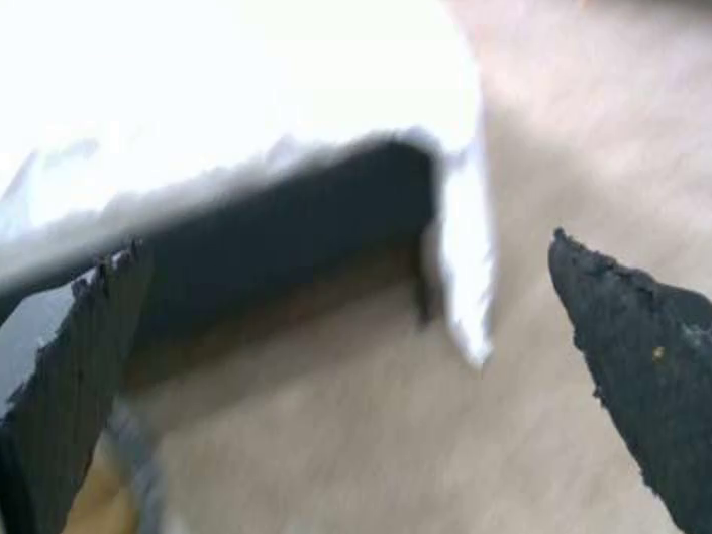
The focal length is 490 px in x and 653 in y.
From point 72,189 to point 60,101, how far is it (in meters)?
0.093

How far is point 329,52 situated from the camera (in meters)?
0.713

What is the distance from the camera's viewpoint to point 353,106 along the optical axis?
2.423 feet

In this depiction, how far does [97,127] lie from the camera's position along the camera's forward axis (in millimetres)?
644

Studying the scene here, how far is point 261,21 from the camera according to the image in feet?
2.267

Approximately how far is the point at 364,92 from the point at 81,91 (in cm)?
40.4

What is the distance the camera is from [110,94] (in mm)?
641

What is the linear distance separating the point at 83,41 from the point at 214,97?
212mm

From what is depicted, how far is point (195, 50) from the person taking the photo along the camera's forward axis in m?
0.664

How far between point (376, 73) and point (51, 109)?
46.4cm

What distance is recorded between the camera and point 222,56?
2.211 feet

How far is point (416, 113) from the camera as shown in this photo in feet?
2.445

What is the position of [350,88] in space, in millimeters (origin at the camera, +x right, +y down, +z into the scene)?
(-11, -203, 730)

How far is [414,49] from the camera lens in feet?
2.392

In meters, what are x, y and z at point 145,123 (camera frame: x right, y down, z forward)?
(-0.300, -0.154, 0.662)

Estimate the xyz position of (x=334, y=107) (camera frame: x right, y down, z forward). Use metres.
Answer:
(-0.035, -0.182, 0.733)
